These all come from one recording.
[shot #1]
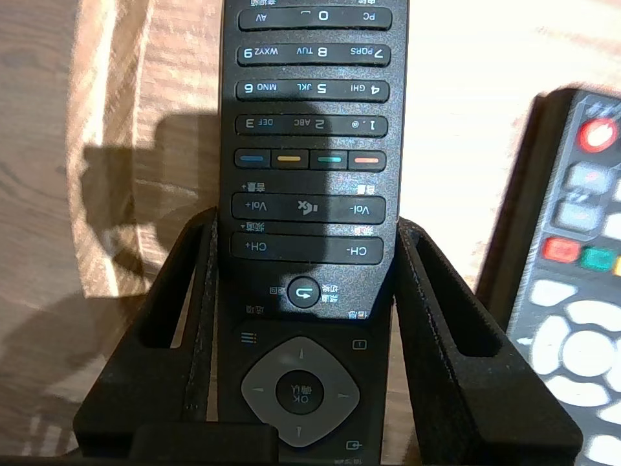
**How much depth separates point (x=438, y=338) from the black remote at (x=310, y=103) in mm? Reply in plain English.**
22 mm, approximately.

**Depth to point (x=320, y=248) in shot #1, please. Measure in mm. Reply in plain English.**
I'd estimate 96 mm.

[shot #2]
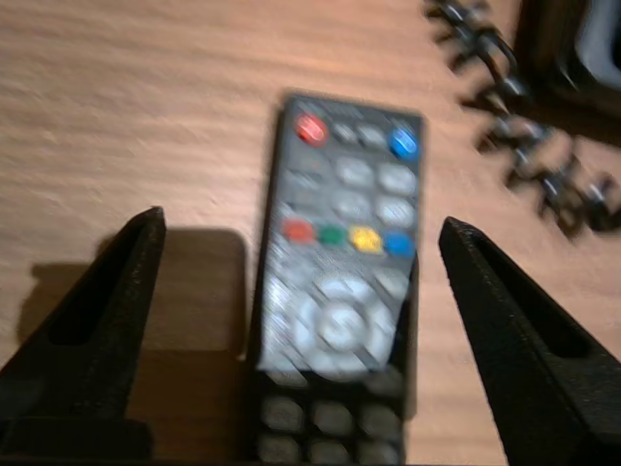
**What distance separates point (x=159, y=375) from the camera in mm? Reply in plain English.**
It's 123 mm away.

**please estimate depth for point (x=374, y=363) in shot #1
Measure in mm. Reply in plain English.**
Estimated at 97 mm.

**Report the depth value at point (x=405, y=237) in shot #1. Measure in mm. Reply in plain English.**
Depth: 96 mm.

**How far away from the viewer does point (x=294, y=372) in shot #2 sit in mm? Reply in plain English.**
I'd say 114 mm.

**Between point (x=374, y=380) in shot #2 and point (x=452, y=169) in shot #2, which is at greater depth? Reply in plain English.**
Point (x=452, y=169) in shot #2 is further.

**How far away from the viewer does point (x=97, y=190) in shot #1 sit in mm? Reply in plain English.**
Close to 118 mm.

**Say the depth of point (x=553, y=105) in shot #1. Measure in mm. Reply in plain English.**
Depth: 126 mm.

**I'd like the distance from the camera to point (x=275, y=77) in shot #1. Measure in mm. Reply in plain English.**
Estimated at 95 mm.

